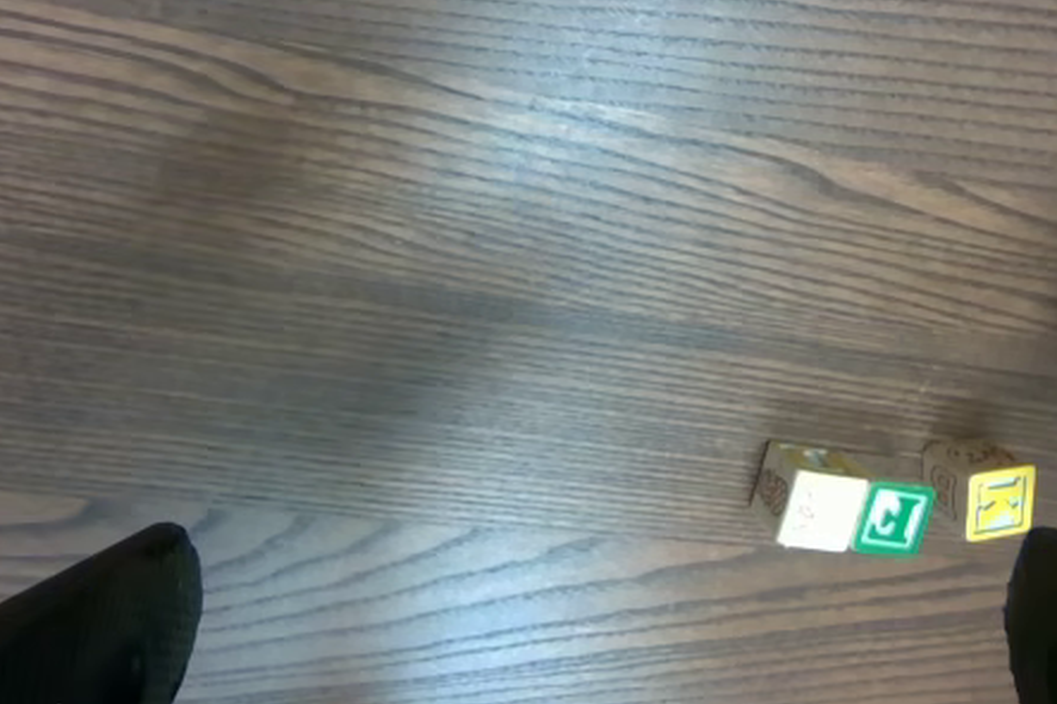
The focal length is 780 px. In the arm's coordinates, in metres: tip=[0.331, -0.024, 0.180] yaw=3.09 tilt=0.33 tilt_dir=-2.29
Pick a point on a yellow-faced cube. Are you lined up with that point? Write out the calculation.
Yellow-faced cube: pixel (979, 478)
Spot straight below the gripper: (480, 288)
Error right in the image: about 0.192 m
Error up in the image: about -0.077 m
Image right, in the arm's axes = (cos(yaw), sin(yaw)) = (cos(3.09), sin(3.09)) = (-0.999, 0.052)
Image up, in the arm's axes = (-sin(yaw), cos(yaw)) = (-0.052, -0.999)
Move = error right * image right + error up * image up = 0.192 * (-0.999, 0.052) + (-0.077) * (-0.052, -0.999) = (-0.188, 0.087) m
New position = tip + move = (0.331, -0.024) + (-0.188, 0.087) = (0.143, 0.063) m
Distance to move = sqrt((-0.188)^2 + 0.087^2) = 0.207 m
Lined up (within 0.02 m)? 0.207 >= 0.02, so no
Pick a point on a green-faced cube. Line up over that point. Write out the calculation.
Green-faced cube: pixel (900, 502)
Spot straight below the gripper: (480, 288)
Error right in the image: about 0.155 m
Error up in the image: about -0.083 m
Image right, in the arm's axes = (cos(yaw), sin(yaw)) = (cos(3.09), sin(3.09)) = (-0.999, 0.052)
Image up, in the arm's axes = (-sin(yaw), cos(yaw)) = (-0.052, -0.999)
Move = error right * image right + error up * image up = 0.155 * (-0.999, 0.052) + (-0.083) * (-0.052, -0.999) = (-0.151, 0.091) m
New position = tip + move = (0.331, -0.024) + (-0.151, 0.091) = (0.180, 0.067) m
Distance to move = sqrt((-0.151)^2 + 0.091^2) = 0.176 m
Lined up to begin with (within 0.02 m)? 0.176 >= 0.02, so no
